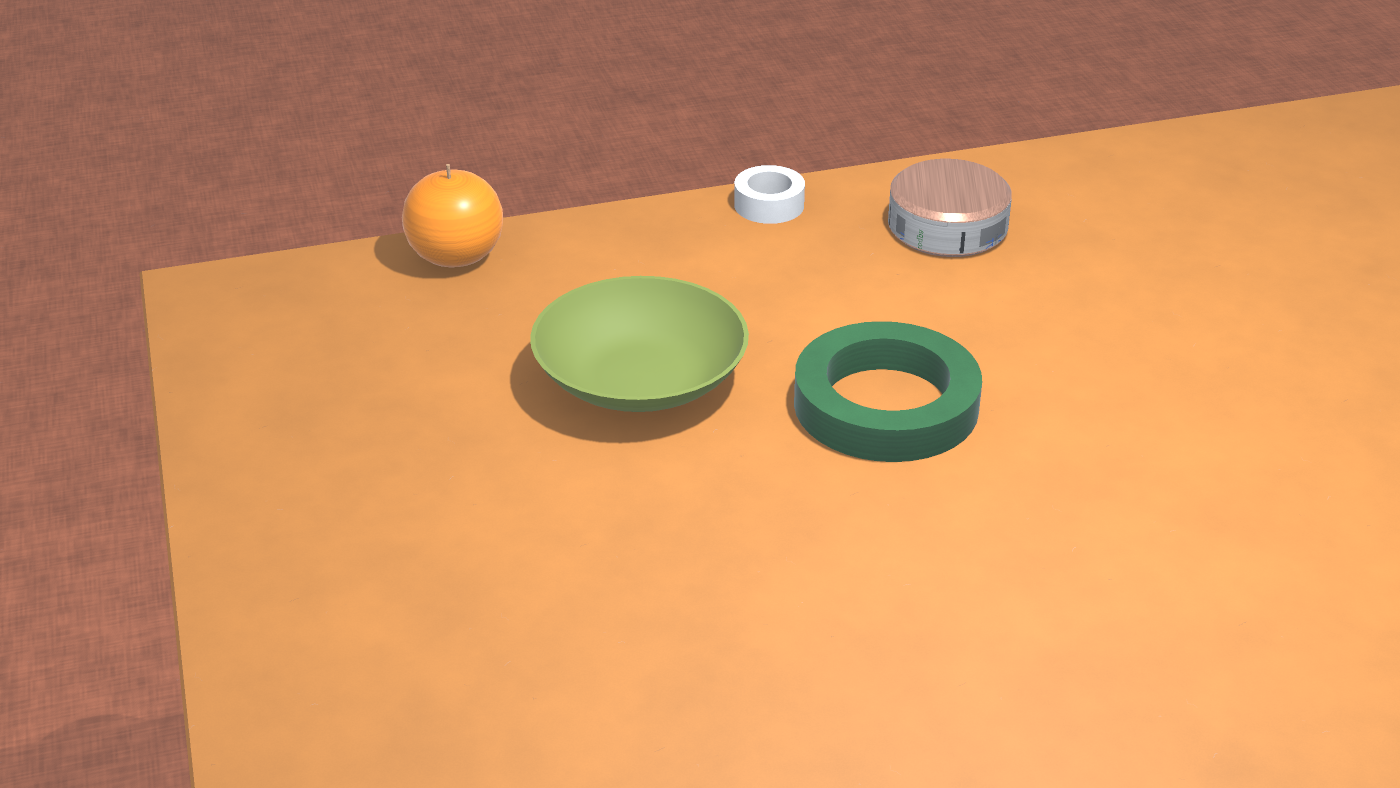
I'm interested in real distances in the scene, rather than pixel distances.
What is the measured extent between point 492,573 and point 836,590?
19.1 cm

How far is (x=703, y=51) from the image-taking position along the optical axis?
340.0 cm

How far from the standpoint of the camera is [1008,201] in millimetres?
1321

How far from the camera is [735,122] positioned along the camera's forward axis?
318.5 centimetres

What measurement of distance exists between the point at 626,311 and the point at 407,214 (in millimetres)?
170

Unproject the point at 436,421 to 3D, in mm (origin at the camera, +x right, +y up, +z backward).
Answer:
(-162, -17, -1169)

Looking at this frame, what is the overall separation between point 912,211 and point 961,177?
5.6cm

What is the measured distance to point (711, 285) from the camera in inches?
50.91

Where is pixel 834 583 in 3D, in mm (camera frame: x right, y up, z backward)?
(74, -105, -1050)

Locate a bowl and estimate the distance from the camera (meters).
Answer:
(639,342), 1.231 meters

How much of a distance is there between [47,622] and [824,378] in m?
1.360

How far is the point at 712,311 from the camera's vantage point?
1.224m

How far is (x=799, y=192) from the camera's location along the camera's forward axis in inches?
53.39

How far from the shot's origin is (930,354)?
1.191 metres

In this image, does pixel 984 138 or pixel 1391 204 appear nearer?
pixel 1391 204

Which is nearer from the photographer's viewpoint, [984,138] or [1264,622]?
[1264,622]

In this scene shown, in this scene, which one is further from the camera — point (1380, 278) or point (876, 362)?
point (1380, 278)

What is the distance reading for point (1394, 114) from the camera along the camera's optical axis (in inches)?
58.70
